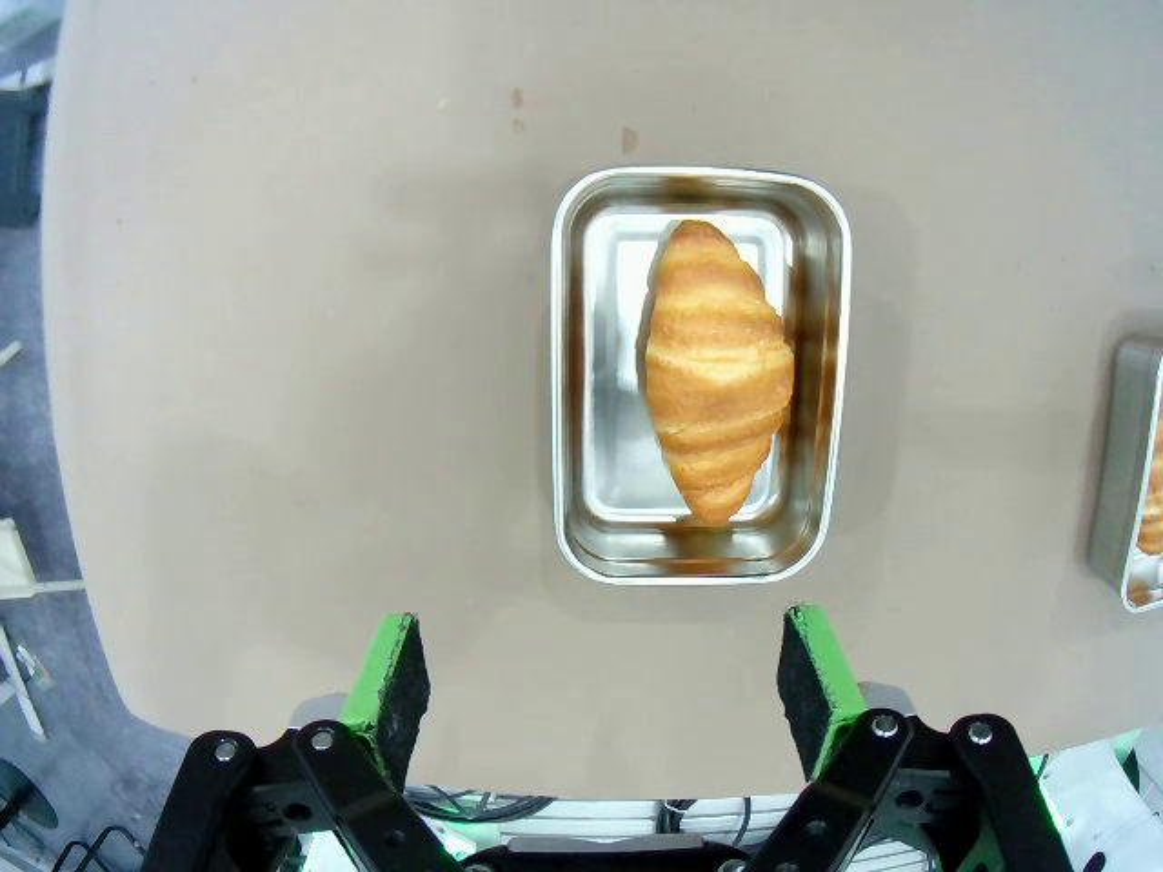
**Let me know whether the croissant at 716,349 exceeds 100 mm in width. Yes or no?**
No

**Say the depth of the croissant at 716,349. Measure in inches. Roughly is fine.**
About 11 in

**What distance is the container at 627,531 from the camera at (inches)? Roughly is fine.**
About 14 in

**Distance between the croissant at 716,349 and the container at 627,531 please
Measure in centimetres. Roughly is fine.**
About 12 cm

